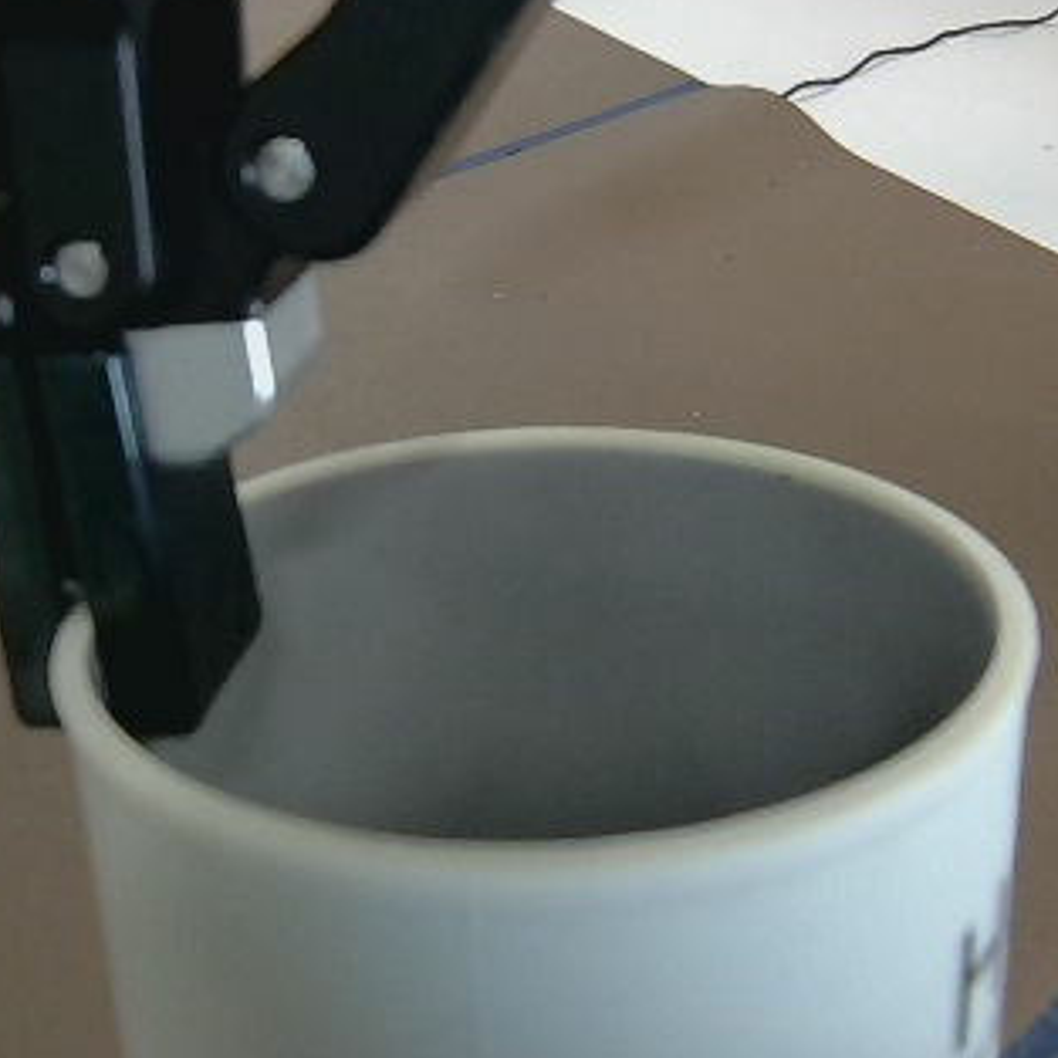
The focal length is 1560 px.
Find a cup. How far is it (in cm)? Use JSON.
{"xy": [569, 867], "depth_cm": 11.8}
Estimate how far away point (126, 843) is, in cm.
14.0
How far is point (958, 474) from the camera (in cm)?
52.4
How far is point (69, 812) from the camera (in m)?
0.40
